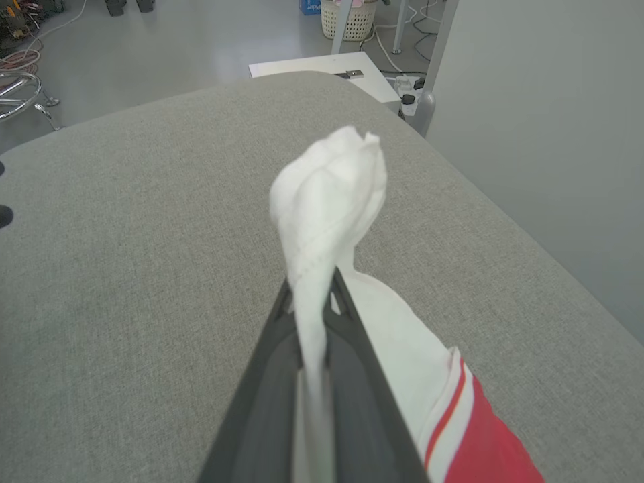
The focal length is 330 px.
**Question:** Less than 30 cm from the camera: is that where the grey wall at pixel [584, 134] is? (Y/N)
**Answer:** N.

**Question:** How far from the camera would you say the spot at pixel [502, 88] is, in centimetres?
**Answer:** 49.6 cm or so.

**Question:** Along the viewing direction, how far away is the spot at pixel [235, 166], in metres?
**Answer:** Roughly 0.326 m from the viewpoint.

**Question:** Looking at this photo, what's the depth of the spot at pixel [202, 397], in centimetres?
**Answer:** 20.1 cm or so.

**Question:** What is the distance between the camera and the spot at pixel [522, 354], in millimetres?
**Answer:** It's about 228 mm away.

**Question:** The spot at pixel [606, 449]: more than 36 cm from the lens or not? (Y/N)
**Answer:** N.

